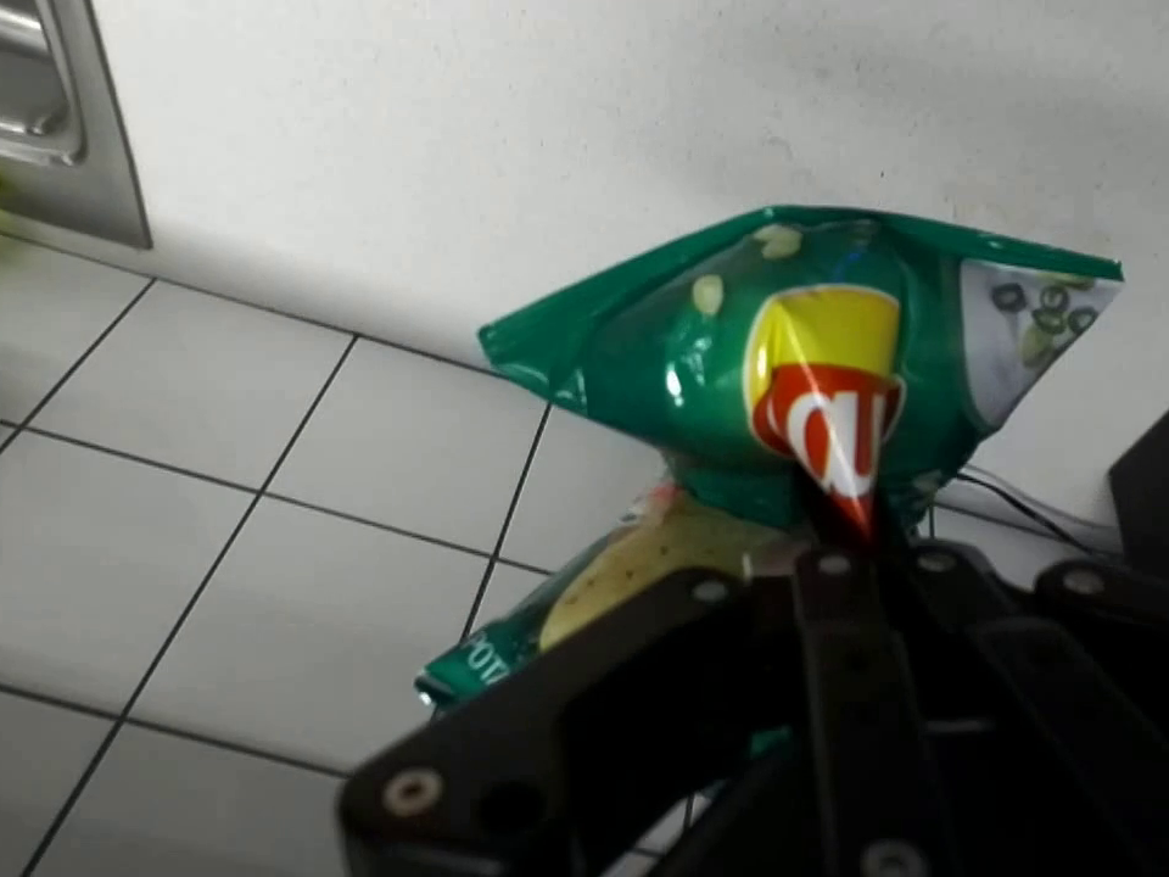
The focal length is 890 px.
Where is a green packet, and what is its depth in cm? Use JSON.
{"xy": [824, 339], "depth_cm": 15.1}
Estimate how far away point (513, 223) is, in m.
0.751
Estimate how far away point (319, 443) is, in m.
0.794
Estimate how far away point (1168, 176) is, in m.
0.623
